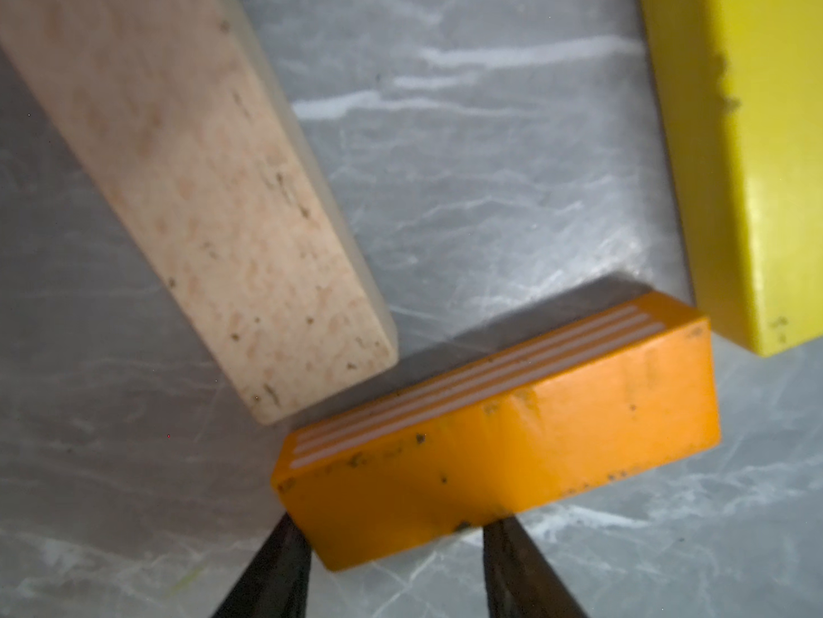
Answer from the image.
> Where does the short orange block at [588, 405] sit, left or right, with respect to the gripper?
Right.
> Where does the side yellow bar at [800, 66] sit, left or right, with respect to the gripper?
Right.
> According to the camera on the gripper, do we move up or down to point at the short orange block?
Up.
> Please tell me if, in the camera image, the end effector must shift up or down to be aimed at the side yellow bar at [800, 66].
Up.
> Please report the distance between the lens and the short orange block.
7.0 cm.
